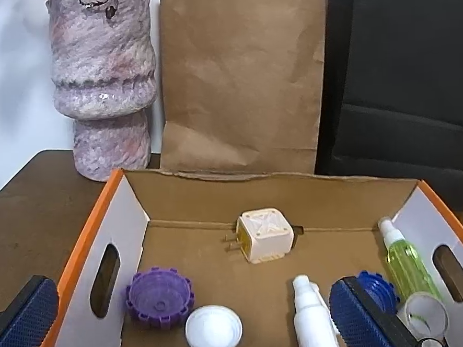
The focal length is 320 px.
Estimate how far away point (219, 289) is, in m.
0.266
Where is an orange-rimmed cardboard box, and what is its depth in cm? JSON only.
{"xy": [91, 239], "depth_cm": 22.0}
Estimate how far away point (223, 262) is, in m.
0.294
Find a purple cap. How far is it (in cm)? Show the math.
Pixel: (159, 297)
Edge pixels: (126, 296), (194, 299)
Size in the image = √((194 - 126)² + (299 - 296)²) = 68 px
Real size ≈ 5.2 cm
Depth = focal length · real size / size in the image = 320 · 5.2 / 68 = 24.5 cm
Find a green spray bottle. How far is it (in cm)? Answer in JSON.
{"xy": [407, 270], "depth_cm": 24.2}
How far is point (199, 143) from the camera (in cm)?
41.6
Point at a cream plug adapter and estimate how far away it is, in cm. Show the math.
Pixel: (266, 236)
Edge pixels: (237, 240), (293, 229)
Size in the image = √((293 - 237)² + (240 - 229)²) = 57 px
Real size ≈ 5.3 cm
Depth = focal length · real size / size in the image = 320 · 5.3 / 57 = 29.8 cm
